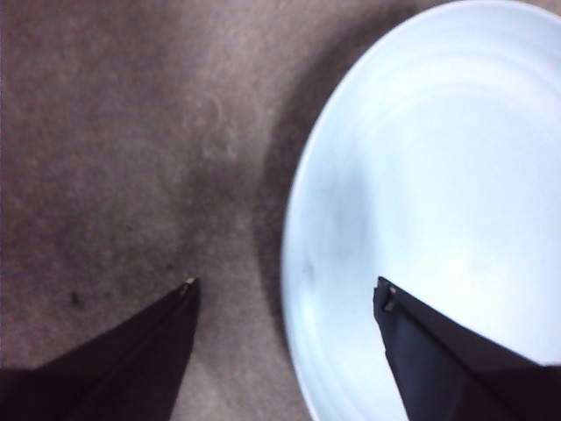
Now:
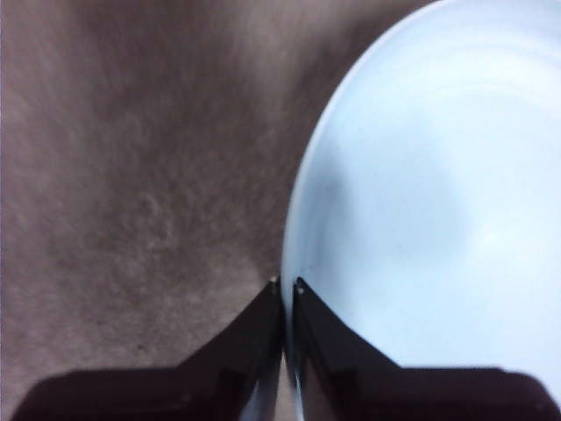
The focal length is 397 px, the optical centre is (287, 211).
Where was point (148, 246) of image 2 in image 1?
[203, 154]
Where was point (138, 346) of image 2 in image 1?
[166, 266]
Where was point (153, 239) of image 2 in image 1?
[211, 148]
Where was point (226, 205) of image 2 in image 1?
[295, 134]
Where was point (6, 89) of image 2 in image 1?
out of view
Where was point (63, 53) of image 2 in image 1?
out of view
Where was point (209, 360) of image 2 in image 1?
on the gripper
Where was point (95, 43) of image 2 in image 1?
out of view
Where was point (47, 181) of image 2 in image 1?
[102, 42]
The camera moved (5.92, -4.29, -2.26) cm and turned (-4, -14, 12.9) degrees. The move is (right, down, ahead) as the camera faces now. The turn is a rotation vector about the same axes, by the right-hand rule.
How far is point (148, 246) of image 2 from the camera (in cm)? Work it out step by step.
In image 1: (203, 154)
Lens distortion: small
Corrected for the turn = (203, 154) rotated by (4, 14, -12.9) degrees = (287, 136)
Disparity in x = 287 - 148 = 139 px
Pixels from centre = 287 - 287 = 0 px
Depth = (focal length * move right - pixels from centre * move ahead) / disparity = (397 * 5.92 - 0 * (-2.26)) / 139 = (2350.24 - 0) / 139 = 2350.24 / 139 = 16.9 cm
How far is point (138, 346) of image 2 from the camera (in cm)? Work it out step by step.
In image 1: (166, 266)
Lens distortion: small
Corrected for the turn = (166, 266) rotated by (4, 14, -12.9) degrees = (278, 250)
Disparity in x = 278 - 138 = 140 px
Pixels from centre = 278 - 287 = -9 px
Depth = (focal length * move right - pixels from centre * move ahead) / disparity = (397 * 5.92 - (-9) * (-2.26)) / 140 = (2350.24 - 20.34) / 140 = 2329.9 / 140 = 16.6 cm
